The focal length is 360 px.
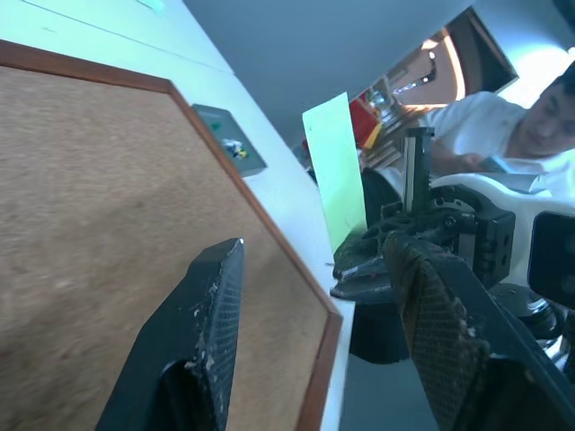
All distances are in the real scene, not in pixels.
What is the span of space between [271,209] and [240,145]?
91mm

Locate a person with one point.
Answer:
(503, 125)

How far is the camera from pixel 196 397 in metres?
0.061

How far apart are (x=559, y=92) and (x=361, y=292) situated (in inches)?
41.34

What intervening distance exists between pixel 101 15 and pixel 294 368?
370mm

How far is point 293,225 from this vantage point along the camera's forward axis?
1.466 feet

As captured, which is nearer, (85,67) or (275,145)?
(85,67)

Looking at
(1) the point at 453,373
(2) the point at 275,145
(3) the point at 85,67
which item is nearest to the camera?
(1) the point at 453,373

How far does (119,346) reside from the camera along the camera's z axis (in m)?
0.151

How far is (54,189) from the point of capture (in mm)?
169

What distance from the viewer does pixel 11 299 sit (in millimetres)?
127

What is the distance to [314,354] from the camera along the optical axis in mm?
284

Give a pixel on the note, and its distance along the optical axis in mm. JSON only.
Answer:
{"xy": [338, 171], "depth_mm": 157}

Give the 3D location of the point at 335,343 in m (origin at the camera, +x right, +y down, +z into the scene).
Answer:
(0.044, 0.115, 0.323)

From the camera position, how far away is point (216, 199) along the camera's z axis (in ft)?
0.978

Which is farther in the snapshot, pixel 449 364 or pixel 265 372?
pixel 265 372

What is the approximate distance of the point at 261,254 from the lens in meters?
0.309

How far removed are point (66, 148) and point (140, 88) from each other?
0.432 ft

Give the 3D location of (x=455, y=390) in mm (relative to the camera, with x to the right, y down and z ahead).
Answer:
(31, 32, 65)
